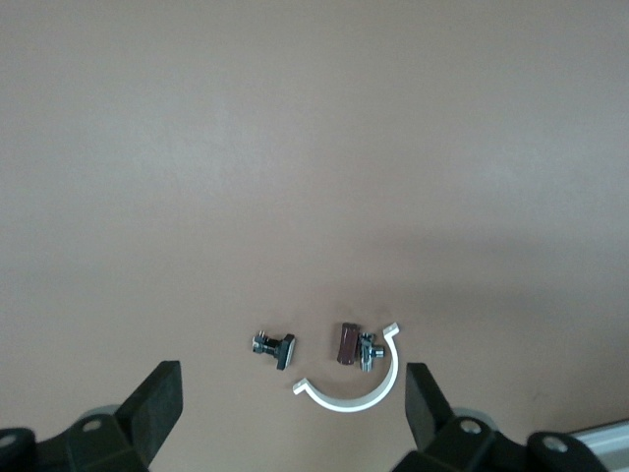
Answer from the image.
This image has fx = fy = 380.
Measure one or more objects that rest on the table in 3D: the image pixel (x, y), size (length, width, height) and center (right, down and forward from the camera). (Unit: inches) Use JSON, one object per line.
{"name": "dark brown knob", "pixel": [348, 349], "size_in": [2.4, 1.1, 1.0], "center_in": [2.1, 6.7, 23.9]}

